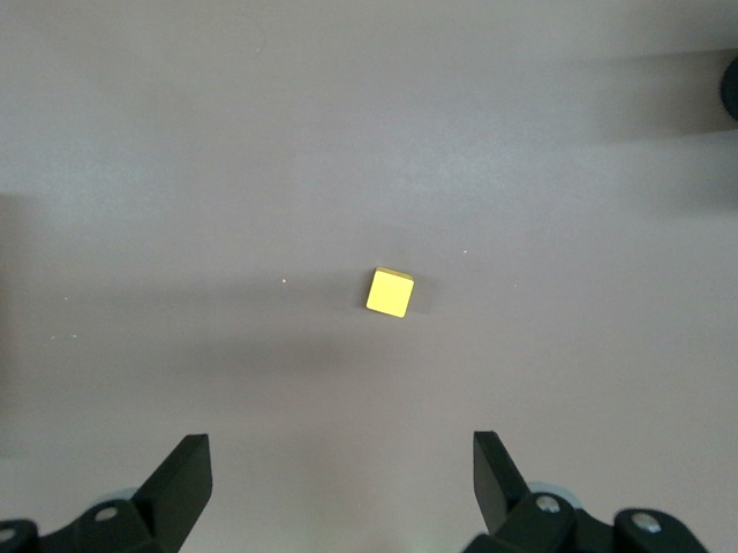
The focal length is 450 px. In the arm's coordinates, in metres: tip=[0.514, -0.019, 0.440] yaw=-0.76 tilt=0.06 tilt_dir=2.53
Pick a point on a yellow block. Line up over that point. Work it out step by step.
Yellow block: pixel (390, 290)
Going straight down, the gripper lands at: (379, 286)
Error right in the picture ≈ 0.014 m
Error up in the picture ≈ -0.005 m
Picture right, in the arm's axes = (cos(yaw), sin(yaw)) = (cos(-0.76), sin(-0.76)) = (0.725, -0.689)
Picture up, in the arm's axes = (-sin(yaw), cos(yaw)) = (0.689, 0.725)
Move = error right × picture right + error up × picture up = 0.014 × (0.725, -0.689) + (-0.005) × (0.689, 0.725) = (0.007, -0.013) m
Target = tip + move = (0.514, -0.019) + (0.007, -0.013) = (0.521, -0.032) m
Distance to move = √(0.007² + (-0.013)²) = 0.015 m
Already lined up (within 0.02 m)? 0.015 < 0.02, so yes
